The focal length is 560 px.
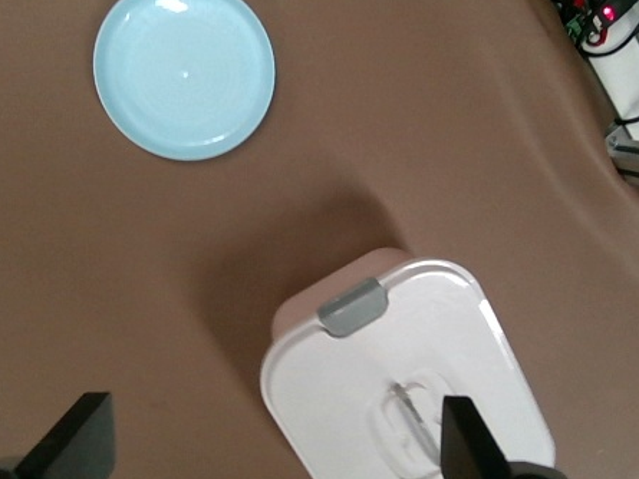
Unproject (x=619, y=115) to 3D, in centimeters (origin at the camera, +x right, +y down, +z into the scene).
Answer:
(38.2, -15.9, 70.4)

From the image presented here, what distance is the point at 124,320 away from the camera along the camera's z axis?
25.48 inches

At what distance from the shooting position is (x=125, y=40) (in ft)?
1.84

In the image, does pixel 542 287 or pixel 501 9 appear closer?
pixel 501 9

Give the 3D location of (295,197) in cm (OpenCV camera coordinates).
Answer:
(-2.9, -5.0, 64.8)

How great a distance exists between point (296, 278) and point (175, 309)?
0.480 ft

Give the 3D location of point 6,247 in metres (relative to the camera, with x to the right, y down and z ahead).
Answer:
(-0.342, 0.008, 0.600)

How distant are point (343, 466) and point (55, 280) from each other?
1.223ft

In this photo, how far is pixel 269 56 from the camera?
586 millimetres

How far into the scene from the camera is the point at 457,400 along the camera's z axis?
0.15 meters

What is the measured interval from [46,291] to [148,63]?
27.9cm

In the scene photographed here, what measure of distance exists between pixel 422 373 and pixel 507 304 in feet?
0.77

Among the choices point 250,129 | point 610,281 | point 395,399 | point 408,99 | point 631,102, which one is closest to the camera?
point 395,399

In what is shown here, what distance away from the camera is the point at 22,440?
66.1 cm

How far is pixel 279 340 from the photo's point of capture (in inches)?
21.04

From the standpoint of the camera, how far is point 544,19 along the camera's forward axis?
65.0cm

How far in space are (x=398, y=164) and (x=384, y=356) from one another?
235mm

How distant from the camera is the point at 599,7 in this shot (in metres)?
0.64

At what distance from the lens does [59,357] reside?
64.4cm

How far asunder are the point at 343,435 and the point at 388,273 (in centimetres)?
17.0

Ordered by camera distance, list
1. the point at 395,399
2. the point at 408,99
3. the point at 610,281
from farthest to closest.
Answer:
1. the point at 610,281
2. the point at 408,99
3. the point at 395,399

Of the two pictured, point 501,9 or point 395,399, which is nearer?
point 395,399

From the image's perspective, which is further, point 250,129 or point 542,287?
point 542,287
